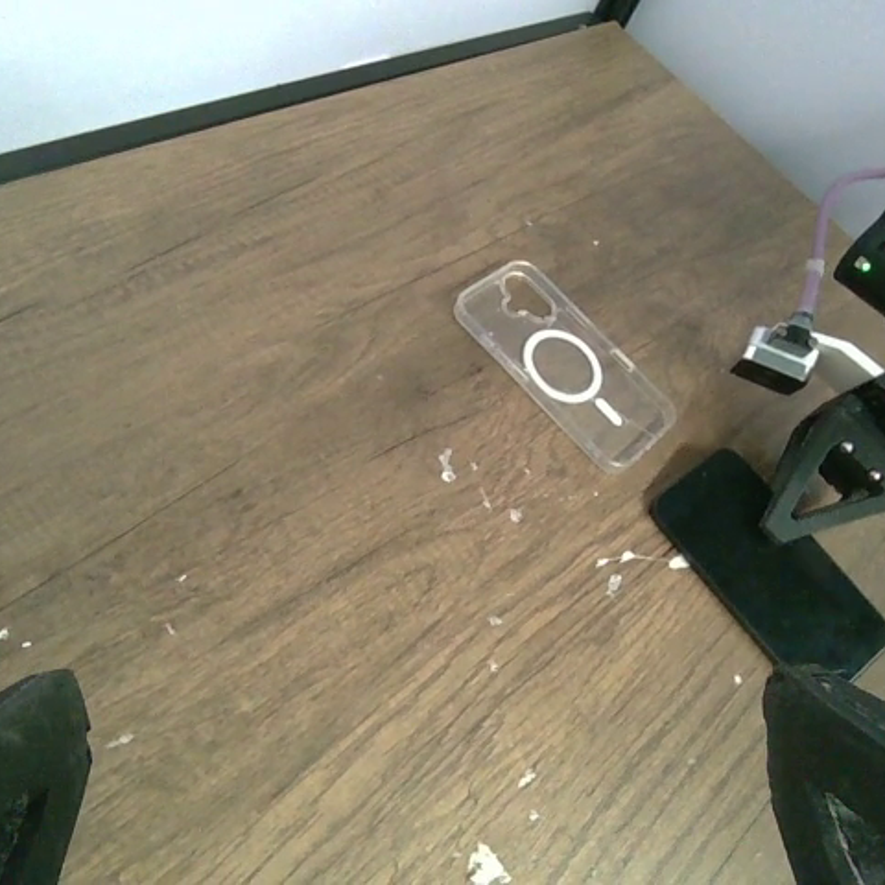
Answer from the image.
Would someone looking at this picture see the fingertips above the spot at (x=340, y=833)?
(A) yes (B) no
A
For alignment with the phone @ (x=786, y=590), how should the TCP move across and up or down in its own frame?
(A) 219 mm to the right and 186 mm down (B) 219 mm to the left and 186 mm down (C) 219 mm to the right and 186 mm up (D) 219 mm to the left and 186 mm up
A
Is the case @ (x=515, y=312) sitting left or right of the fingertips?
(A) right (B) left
A
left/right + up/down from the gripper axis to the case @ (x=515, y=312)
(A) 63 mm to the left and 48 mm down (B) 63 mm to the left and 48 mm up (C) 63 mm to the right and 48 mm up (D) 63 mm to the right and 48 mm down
D
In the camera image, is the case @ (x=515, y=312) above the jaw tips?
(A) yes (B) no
A
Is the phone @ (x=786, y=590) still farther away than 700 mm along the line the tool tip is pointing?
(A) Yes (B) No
B
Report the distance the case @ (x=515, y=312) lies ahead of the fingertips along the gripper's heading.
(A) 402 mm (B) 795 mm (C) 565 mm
A
